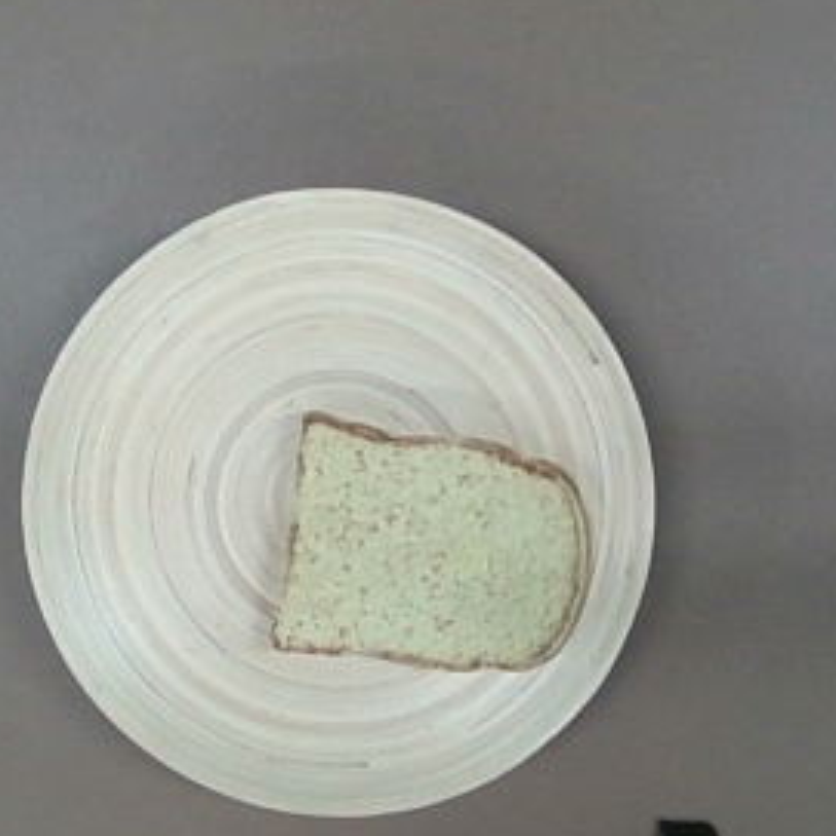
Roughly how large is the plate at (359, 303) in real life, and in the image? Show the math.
Real size ≈ 30.2 cm
Opposite edges: (23, 501), (652, 501)
Apparent size = 652 - 23 = 629 px
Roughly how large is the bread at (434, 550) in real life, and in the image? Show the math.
Real size ≈ 14.4 cm
Opposite edges: (290, 530), (583, 571)
Apparent size = √((583 - 290)² + (571 - 530)²) = 296 px
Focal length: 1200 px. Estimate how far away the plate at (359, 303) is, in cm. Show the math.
Depth = focal length · real size / apparent size = 1200 · 30.2 / 629 = 57.6 cm
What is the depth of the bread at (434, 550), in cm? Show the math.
Depth = focal length · real size / apparent size = 1200 · 14.4 / 296 = 58.4 cm
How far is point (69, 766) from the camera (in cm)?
62.8
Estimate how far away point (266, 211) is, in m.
0.561
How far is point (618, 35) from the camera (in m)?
0.590
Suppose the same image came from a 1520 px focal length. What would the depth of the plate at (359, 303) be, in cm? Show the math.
Depth = focal length · real size / apparent size = 1520 · 30.2 / 629 = 73.0 cm
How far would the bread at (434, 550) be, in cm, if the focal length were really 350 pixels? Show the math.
Depth = focal length · real size / apparent size = 350 · 14.4 / 296 = 17.0 cm
